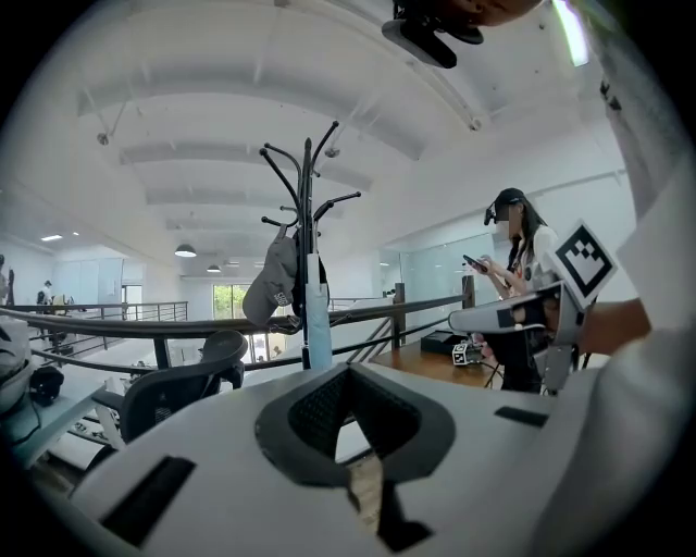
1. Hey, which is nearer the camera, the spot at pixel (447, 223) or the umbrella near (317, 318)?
Checking the spot at pixel (447, 223) against the umbrella near (317, 318), the one with less depth is the umbrella near (317, 318).
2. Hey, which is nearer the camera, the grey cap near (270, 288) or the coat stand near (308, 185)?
Checking the grey cap near (270, 288) against the coat stand near (308, 185), the one with less depth is the grey cap.
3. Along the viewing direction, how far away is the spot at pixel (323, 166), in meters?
The distance from the camera to the spot at pixel (323, 166) is 2.993 meters.
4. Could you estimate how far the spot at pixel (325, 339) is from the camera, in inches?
The distance from the camera to the spot at pixel (325, 339) is 16.6 inches.
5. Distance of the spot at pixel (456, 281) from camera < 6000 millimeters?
Yes.
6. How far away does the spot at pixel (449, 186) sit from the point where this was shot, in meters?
The range from the camera to the spot at pixel (449, 186) is 2.247 meters.
